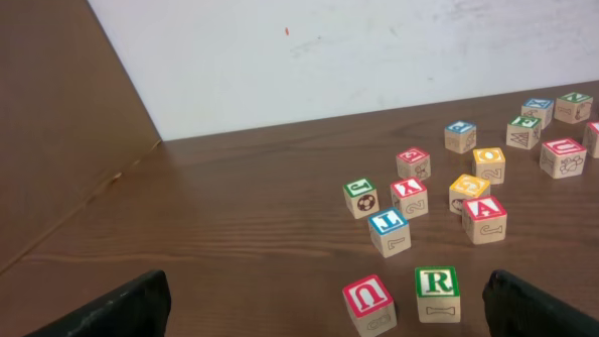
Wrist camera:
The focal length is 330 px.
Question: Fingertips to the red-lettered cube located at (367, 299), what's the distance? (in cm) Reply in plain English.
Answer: 16.2 cm.

